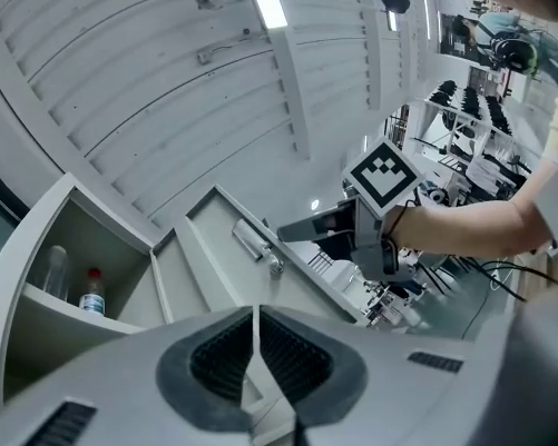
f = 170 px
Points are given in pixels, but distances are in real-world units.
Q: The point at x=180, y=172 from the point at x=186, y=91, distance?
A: about 0.66 m
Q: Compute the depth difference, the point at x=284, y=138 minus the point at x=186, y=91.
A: about 0.86 m
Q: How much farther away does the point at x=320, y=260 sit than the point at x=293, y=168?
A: about 4.75 m
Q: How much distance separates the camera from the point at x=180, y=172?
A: about 1.27 m
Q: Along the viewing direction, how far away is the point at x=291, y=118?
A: about 1.70 m
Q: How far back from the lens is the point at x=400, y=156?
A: about 0.16 m
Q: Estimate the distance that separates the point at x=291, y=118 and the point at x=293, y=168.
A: about 0.63 m
